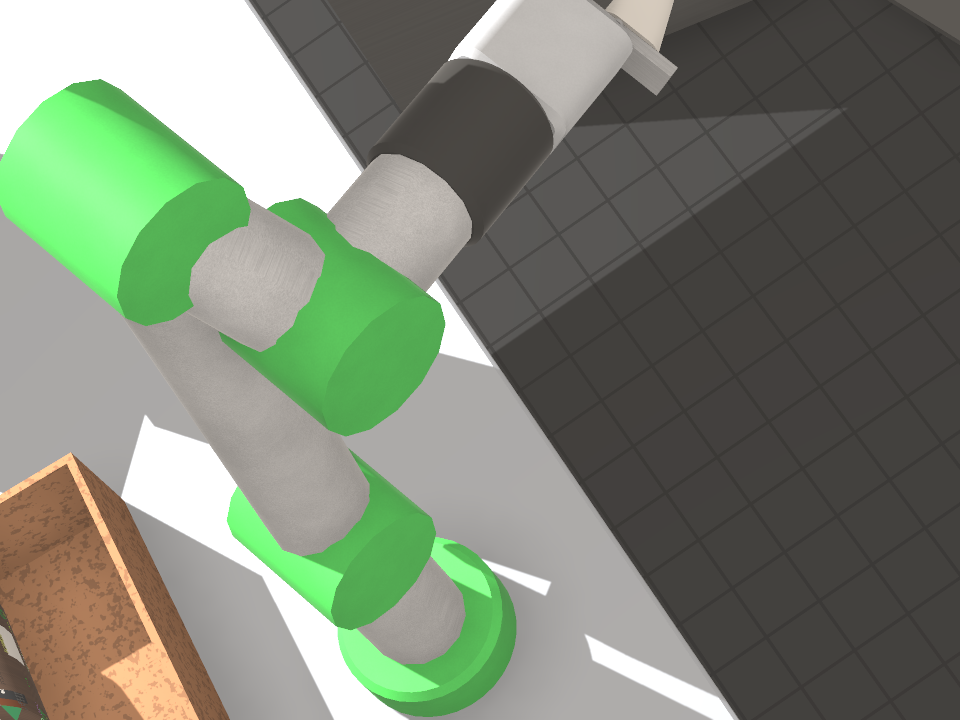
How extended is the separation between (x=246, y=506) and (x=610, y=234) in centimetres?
119.3

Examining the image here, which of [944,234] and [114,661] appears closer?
[114,661]

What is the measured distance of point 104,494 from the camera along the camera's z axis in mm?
1736

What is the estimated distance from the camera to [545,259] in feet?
8.860

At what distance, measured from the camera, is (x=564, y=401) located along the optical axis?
2.647 meters

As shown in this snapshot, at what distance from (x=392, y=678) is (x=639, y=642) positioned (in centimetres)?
12.7

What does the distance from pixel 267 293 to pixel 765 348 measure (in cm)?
137.1

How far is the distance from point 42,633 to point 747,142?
3.561ft

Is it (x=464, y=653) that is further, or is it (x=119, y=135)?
(x=464, y=653)

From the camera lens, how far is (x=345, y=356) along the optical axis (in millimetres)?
1278

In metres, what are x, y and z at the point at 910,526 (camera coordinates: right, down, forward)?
(0.332, 0.128, 2.523)

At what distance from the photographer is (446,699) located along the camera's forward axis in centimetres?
165.6

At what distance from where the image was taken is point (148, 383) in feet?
5.919

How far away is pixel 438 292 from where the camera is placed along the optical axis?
1.775m

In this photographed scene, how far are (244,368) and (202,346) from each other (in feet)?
0.110

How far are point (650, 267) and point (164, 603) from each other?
1017mm

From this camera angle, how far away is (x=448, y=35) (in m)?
2.653

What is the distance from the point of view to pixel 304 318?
1.286 m

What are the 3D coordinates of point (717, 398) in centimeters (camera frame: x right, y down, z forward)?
(19.0, 3.1, 261.0)

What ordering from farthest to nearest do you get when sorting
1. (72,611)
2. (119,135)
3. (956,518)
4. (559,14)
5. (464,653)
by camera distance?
(956,518) → (72,611) → (464,653) → (559,14) → (119,135)

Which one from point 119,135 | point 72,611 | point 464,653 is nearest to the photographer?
point 119,135

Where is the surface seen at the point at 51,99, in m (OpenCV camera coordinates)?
(-0.165, -0.100, 1.259)

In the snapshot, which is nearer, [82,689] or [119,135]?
[119,135]
